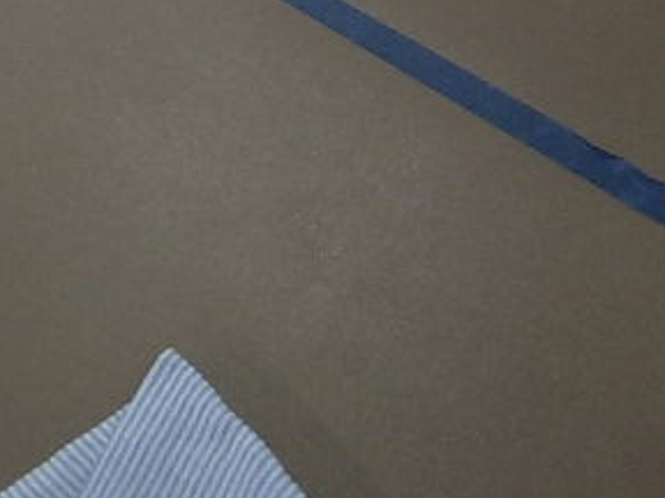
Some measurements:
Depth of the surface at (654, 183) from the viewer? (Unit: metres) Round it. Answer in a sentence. The surface at (654, 183) is at a depth of 0.28 metres.
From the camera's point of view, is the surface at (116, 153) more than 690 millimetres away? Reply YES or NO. NO
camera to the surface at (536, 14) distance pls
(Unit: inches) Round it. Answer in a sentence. From the lens, the surface at (536, 14) is about 12 inches away.
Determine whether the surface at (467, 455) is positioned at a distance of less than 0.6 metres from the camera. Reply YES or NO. YES
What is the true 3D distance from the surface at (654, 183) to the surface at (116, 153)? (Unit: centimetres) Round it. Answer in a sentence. Going straight from the surface at (654, 183) to the surface at (116, 153) covers 15 centimetres.
